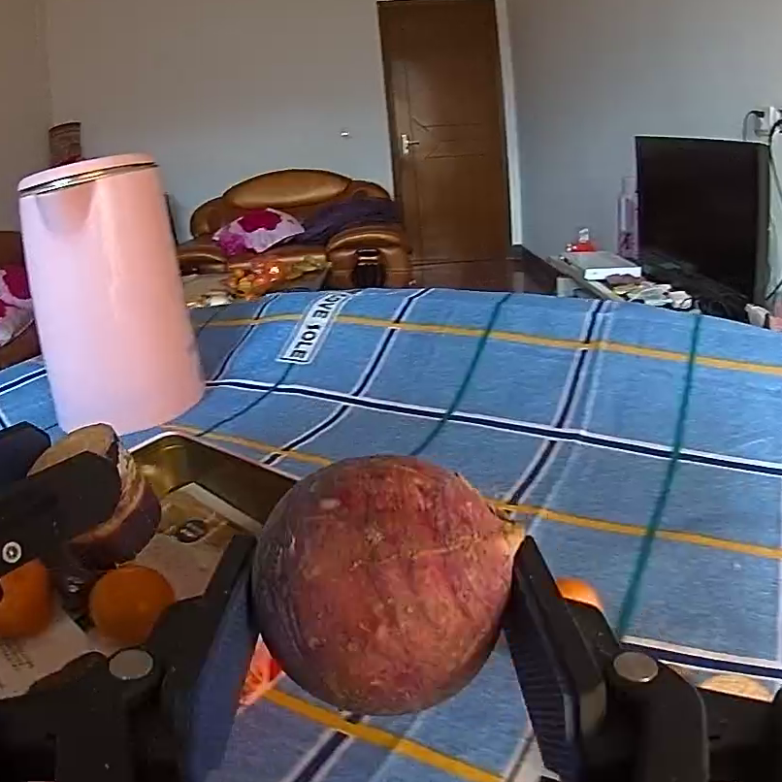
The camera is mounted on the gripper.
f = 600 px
(1) What's farther from the viewpoint: the orange @ (130, 597) or the reddish-brown round fruit @ (383, 561)?
Solution: the orange
(2) Would the reddish-brown round fruit @ (383, 561) make it through a 100 mm-wide passage? Return a boolean.
Solution: true
